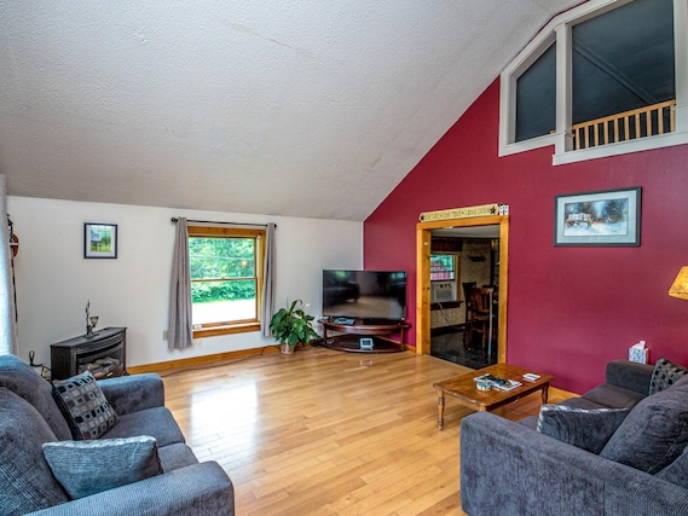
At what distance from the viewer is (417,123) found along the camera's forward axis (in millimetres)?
4620

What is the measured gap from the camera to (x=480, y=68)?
4.18 meters

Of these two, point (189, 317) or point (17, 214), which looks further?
point (189, 317)

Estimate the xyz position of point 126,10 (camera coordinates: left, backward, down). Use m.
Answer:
(1.53, -2.54, -1.74)

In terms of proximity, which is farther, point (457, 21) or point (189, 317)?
point (189, 317)

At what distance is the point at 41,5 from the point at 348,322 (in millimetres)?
4700

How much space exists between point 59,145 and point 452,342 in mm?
5846

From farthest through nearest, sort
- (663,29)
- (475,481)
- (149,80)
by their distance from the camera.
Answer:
(663,29)
(149,80)
(475,481)

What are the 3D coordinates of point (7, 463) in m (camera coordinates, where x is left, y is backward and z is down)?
(1.04, -1.12, 0.64)

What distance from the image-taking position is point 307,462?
2.54 meters

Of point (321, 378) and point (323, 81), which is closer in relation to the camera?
point (323, 81)

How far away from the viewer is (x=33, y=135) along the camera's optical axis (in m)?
3.21

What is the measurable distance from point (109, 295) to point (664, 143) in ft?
18.8

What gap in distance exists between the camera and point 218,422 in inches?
123

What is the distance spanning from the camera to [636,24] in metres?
3.64

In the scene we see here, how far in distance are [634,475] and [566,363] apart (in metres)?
2.71

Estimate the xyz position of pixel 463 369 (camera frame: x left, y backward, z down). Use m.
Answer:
(-1.51, -4.67, 1.41)

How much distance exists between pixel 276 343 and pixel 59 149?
3581 millimetres

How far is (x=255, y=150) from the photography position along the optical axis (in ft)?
13.6

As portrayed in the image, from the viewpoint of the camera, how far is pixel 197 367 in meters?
4.66

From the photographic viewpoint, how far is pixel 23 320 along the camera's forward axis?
3.81 metres

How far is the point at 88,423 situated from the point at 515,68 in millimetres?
5074

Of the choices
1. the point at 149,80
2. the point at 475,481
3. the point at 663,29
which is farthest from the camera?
the point at 663,29
